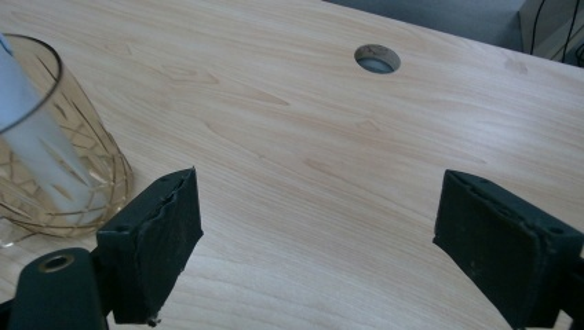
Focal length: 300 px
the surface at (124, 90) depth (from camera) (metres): 0.271
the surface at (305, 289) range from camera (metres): 0.188
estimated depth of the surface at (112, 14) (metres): 0.333
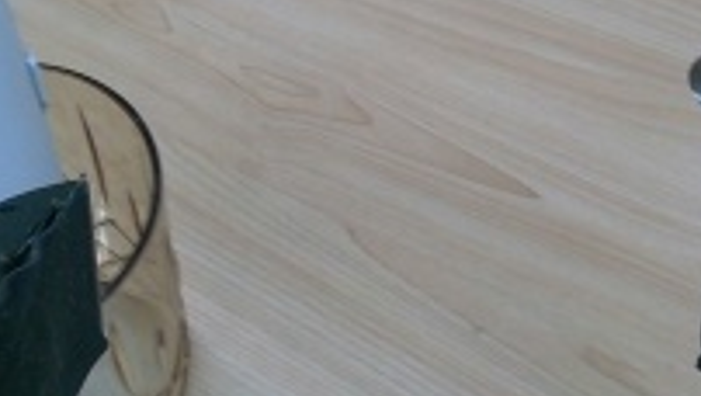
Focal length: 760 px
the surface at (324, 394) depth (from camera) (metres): 0.240
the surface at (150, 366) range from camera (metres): 0.191
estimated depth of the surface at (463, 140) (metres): 0.303
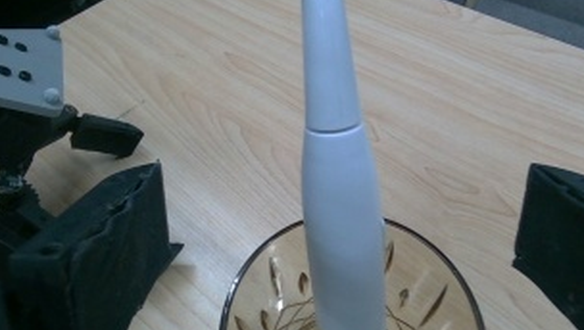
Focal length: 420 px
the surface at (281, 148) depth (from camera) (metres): 0.292
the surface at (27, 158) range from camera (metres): 0.189
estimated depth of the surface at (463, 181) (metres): 0.267
